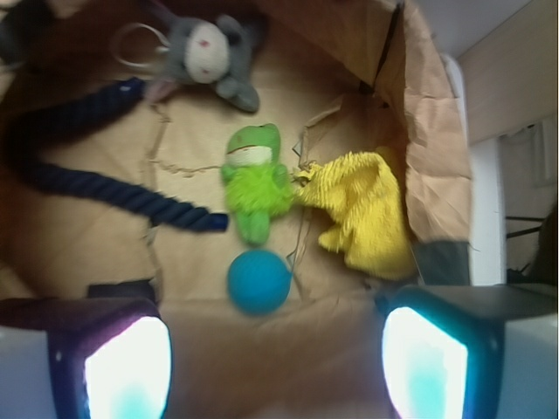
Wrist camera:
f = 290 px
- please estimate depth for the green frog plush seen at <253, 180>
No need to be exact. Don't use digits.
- One hundred eighty-one millimetres
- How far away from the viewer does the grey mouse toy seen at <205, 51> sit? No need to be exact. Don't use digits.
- One hundred seventy-one millimetres
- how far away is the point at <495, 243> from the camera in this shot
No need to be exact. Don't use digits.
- Two hundred twenty-seven millimetres
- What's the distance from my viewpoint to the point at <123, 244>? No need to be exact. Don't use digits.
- One hundred ninety-nine millimetres
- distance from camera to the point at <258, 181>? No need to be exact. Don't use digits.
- One hundred eighty-one millimetres
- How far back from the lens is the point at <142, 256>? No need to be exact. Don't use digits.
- One hundred ninety-nine millimetres
